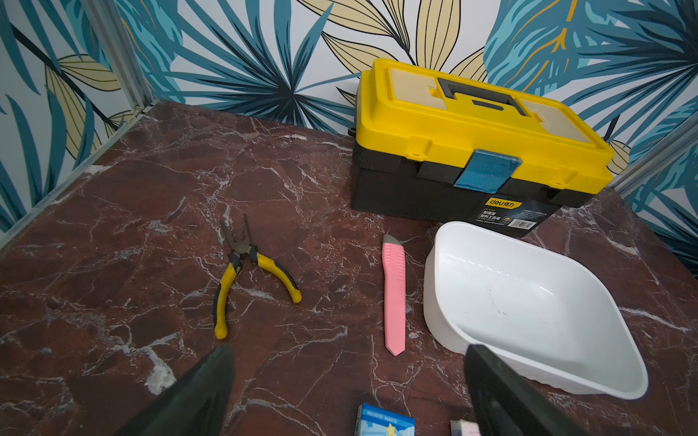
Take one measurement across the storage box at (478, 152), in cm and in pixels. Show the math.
Real size ~ 35.6 cm
Opposite edges: (356, 132), (611, 175)
Size in the image = sqrt((611 - 356)**2 + (175 - 132)**2) = 259 px
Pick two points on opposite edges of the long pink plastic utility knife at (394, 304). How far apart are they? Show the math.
Real size ~ 15.3 cm
Opposite edges: (393, 236), (395, 355)
Size in the image = sqrt((395 - 393)**2 + (355 - 236)**2) = 119 px
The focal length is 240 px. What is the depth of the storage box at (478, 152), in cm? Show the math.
Distance = focal length * real size / size in the image = 240 * 35.6 / 259 = 33.0 cm
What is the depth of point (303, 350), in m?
0.276
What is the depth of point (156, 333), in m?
0.260
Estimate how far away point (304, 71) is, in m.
0.493
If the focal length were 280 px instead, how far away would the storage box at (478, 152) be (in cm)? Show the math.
Distance = focal length * real size / size in the image = 280 * 35.6 / 259 = 38.5 cm
